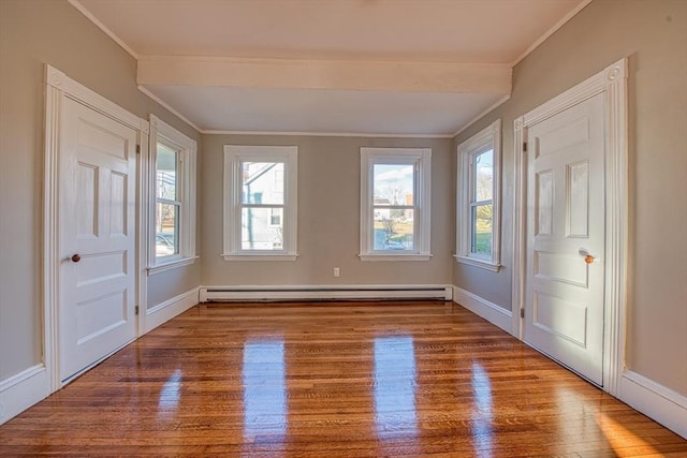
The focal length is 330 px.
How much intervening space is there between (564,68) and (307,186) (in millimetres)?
3004

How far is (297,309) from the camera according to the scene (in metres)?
4.09

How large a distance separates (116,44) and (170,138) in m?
1.05

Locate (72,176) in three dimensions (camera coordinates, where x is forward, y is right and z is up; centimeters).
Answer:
(222, -180, 35)

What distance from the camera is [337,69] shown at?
3043mm

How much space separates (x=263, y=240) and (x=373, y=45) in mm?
2797

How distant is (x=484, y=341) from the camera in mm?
2992

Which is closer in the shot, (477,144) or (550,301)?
(550,301)

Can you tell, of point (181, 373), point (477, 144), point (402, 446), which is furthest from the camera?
point (477, 144)

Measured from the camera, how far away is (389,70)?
3070 millimetres

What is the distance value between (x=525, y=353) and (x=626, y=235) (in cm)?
125

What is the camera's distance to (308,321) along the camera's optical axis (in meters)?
3.60

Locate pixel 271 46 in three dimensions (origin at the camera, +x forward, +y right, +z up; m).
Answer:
(2.83, -0.61, 1.55)

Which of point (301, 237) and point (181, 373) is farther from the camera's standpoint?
point (301, 237)

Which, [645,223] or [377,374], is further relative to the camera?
[377,374]

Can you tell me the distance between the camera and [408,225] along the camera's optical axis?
184 inches

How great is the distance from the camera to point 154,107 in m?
3.26

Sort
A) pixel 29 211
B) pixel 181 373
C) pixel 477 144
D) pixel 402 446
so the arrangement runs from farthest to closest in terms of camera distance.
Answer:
pixel 477 144, pixel 181 373, pixel 29 211, pixel 402 446

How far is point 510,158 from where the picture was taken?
318 cm

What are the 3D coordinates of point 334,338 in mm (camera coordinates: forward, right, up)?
(3068, -84, -1006)

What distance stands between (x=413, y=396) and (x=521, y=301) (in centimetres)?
154

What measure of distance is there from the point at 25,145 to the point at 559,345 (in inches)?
147

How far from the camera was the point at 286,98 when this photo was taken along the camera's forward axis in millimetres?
3260
